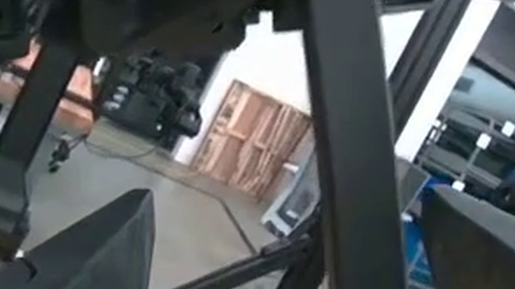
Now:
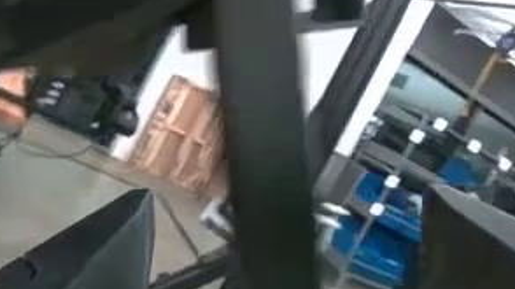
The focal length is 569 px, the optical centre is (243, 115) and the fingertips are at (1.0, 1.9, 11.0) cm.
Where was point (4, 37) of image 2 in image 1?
[133, 18]
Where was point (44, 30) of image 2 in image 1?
[165, 11]
